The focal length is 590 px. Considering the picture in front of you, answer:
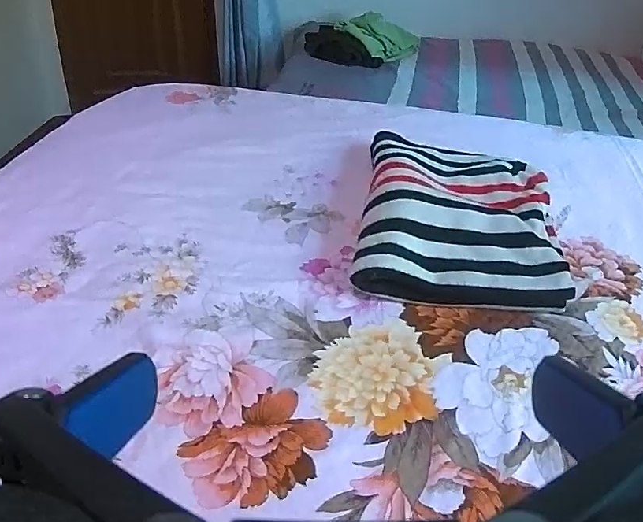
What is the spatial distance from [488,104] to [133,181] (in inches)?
45.45

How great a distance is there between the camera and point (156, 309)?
21.98 inches

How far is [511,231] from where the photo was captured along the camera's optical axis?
1.859 feet

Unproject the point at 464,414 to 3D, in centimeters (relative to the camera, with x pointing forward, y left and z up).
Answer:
(45.2, -11.4, -12.5)

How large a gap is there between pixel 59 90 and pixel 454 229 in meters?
2.675

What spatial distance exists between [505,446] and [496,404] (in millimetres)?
43

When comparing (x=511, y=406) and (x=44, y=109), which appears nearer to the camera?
(x=511, y=406)

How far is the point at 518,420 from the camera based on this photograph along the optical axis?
445mm

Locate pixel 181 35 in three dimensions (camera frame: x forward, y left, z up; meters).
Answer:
(2.286, 0.596, 0.935)

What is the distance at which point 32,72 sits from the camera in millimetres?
2476

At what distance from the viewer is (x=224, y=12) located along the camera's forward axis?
2.076 m

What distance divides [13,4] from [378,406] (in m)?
2.633

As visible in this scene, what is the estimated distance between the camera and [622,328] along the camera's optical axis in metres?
0.520

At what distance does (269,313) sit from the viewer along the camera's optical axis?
55.2cm

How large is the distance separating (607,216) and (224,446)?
53.9 centimetres

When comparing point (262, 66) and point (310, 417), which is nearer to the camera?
point (310, 417)

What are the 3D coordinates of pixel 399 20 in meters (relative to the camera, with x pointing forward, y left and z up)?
(2.091, -0.294, 0.914)

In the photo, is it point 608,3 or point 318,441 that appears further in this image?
point 608,3

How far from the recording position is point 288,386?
48.0 cm

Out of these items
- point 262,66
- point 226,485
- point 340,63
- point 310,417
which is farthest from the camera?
point 262,66

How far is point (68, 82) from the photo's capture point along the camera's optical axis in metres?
2.599

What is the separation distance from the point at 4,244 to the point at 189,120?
382 mm

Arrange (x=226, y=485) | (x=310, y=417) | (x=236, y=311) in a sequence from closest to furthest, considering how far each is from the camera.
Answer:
1. (x=226, y=485)
2. (x=310, y=417)
3. (x=236, y=311)
